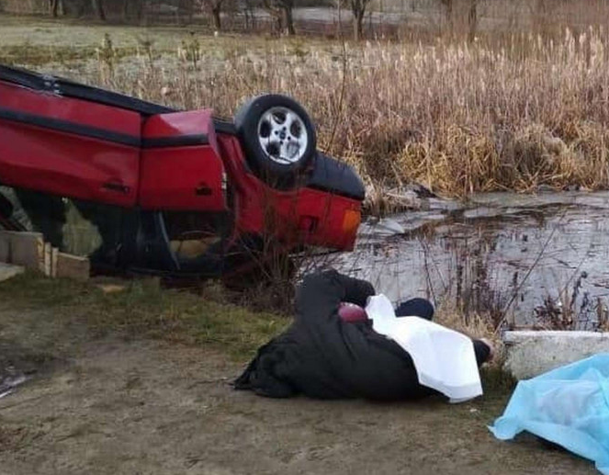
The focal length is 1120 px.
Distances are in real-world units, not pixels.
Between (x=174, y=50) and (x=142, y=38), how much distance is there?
7.79 meters

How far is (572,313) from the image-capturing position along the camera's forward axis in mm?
6953

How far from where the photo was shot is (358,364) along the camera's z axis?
459 centimetres

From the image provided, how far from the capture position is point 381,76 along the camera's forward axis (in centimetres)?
1480

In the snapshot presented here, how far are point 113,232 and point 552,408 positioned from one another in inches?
140

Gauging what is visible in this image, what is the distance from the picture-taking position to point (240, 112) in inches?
275

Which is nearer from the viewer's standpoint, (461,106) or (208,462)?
(208,462)

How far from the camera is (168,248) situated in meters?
6.99

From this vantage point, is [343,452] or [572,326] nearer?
[343,452]

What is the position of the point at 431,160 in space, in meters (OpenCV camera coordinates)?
(1.53, -0.93, 13.56)

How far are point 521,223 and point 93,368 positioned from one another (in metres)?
7.14

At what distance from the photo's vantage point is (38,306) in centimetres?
646

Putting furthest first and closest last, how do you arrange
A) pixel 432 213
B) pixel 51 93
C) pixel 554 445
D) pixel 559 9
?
1. pixel 559 9
2. pixel 432 213
3. pixel 51 93
4. pixel 554 445

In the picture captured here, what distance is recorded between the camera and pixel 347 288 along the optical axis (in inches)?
198

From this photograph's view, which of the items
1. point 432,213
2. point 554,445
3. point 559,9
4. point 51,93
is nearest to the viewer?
point 554,445

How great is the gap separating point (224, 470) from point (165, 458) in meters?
0.28

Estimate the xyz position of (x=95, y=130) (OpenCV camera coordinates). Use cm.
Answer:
(-123, -63, 663)

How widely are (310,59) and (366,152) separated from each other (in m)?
3.39

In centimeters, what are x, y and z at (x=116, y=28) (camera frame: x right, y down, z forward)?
(-657, -730, 3926)

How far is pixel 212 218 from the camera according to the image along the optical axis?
684cm

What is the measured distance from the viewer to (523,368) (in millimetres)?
4982

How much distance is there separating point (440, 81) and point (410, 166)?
149 centimetres
